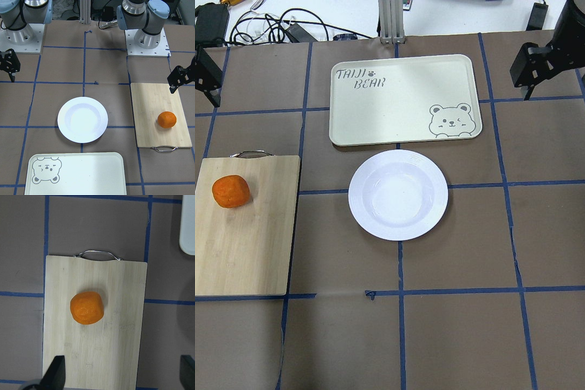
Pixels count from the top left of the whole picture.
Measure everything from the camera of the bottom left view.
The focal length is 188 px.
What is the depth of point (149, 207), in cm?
44.0
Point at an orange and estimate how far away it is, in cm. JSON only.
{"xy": [87, 308], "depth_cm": 39.8}
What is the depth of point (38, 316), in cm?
47.2
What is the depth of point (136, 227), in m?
0.445
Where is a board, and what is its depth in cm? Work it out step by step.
Location: (117, 341)
Edge pixels: (44, 320), (141, 327)
Apparent span = sqrt((141 - 44)**2 + (327 - 320)**2) = 97 px
Physical span ~ 24.2 cm
Distance from the camera = focal length * physical span / apparent span = 188 * 24.2 / 97 = 46.9 cm
